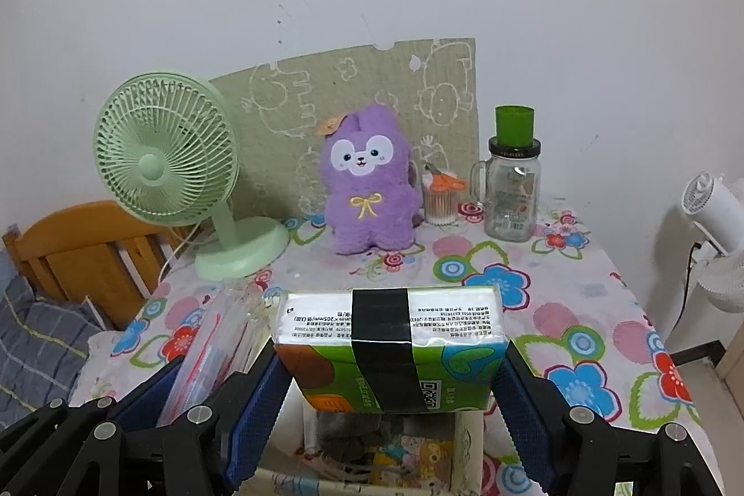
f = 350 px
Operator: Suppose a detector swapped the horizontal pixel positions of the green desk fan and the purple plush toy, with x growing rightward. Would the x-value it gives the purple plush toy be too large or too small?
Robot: Too small.
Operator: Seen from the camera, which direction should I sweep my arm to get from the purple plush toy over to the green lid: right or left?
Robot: Right.
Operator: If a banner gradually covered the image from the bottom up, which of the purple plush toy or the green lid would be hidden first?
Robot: The purple plush toy.
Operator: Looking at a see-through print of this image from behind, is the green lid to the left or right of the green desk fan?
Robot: Left.
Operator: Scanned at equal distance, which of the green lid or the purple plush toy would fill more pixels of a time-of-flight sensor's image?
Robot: The purple plush toy.
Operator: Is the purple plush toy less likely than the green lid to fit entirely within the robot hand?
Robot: Yes.
